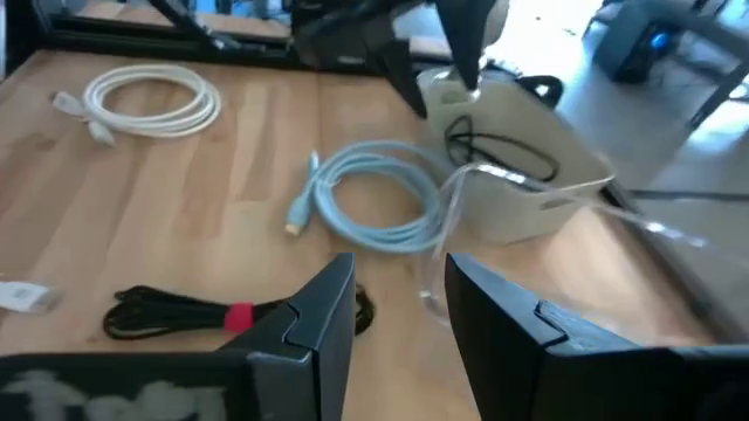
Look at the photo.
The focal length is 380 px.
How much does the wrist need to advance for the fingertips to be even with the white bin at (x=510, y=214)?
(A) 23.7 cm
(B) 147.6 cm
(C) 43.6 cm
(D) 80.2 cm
A
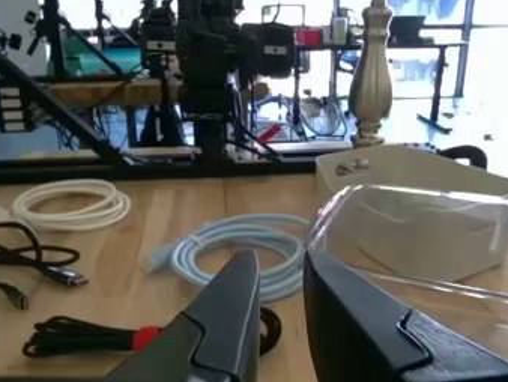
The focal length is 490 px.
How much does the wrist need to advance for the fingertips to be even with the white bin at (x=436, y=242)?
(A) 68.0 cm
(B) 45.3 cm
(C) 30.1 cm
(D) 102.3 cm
C
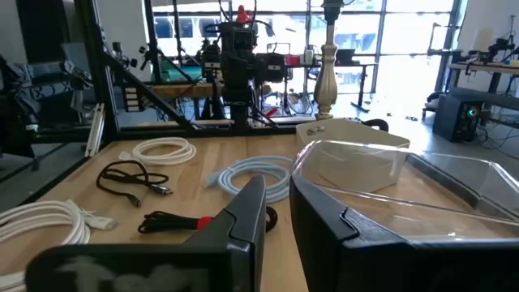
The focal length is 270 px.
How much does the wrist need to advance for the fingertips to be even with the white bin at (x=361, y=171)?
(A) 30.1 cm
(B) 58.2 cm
A
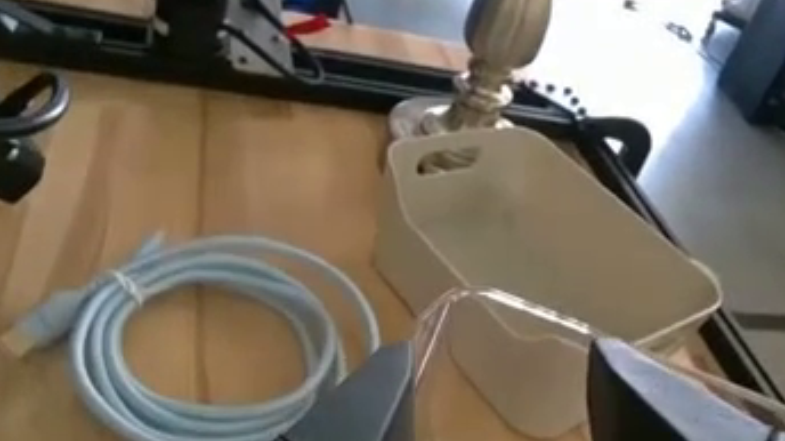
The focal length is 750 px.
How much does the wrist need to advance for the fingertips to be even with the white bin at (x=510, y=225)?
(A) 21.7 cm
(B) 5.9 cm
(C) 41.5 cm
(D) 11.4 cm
C
